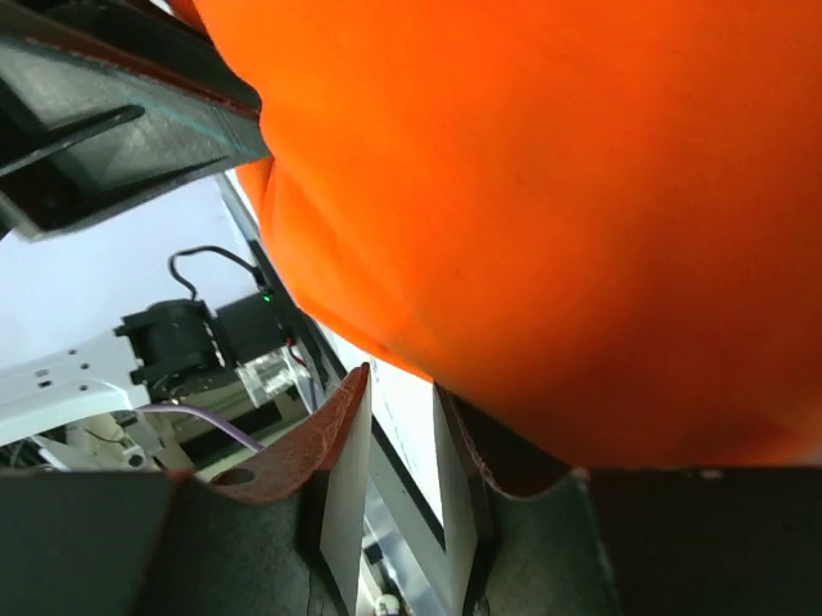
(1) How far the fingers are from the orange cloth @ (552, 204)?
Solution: Around 77 millimeters
